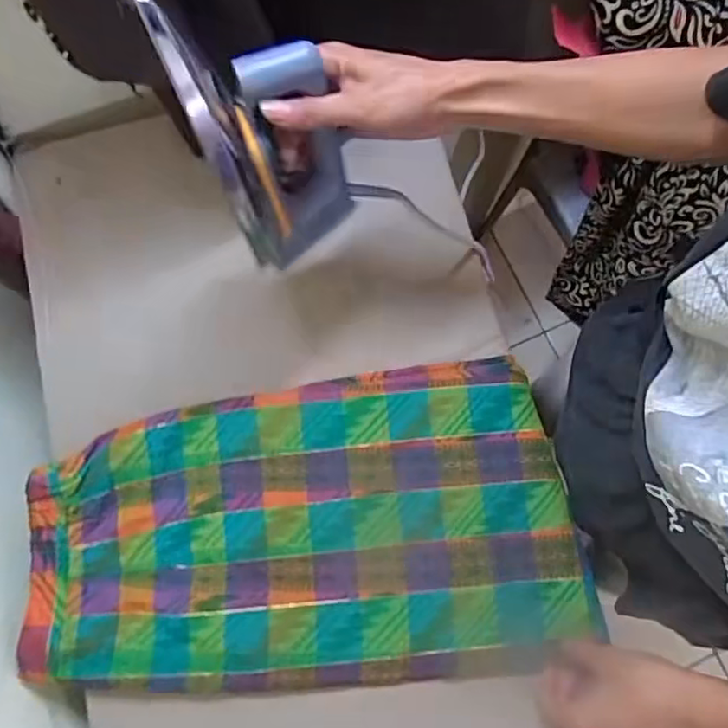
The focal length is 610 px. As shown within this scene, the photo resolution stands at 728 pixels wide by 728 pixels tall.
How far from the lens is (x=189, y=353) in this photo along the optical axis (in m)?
0.65

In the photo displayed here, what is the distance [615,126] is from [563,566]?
389mm

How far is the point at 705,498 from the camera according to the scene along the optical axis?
349 millimetres

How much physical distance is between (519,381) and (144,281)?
396mm

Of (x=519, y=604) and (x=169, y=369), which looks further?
(x=169, y=369)

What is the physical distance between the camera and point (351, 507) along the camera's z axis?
592 millimetres

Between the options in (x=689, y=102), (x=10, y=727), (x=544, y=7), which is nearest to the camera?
(x=689, y=102)

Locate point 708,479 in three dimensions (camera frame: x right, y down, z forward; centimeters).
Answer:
(20.5, 6.9, 34.9)

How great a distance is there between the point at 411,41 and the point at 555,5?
17.0 centimetres

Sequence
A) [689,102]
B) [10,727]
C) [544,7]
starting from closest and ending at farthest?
[689,102] < [10,727] < [544,7]

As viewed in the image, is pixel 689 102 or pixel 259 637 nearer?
pixel 689 102

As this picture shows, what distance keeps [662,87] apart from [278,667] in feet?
1.83

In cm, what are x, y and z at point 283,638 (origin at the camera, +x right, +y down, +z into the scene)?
(-7.1, 24.8, 56.8)

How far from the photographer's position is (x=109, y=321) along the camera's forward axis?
647mm

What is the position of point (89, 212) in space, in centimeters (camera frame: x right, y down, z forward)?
(-28.8, -16.0, 67.7)

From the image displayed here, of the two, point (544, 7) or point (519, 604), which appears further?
point (544, 7)

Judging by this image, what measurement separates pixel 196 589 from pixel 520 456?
32.8 cm

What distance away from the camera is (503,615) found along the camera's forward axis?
21.99 inches

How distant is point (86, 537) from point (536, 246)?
4.393 ft

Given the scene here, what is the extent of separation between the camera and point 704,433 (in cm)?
37.4

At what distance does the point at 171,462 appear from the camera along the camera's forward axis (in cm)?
60.9

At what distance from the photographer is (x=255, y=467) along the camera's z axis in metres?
0.61

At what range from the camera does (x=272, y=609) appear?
578 millimetres
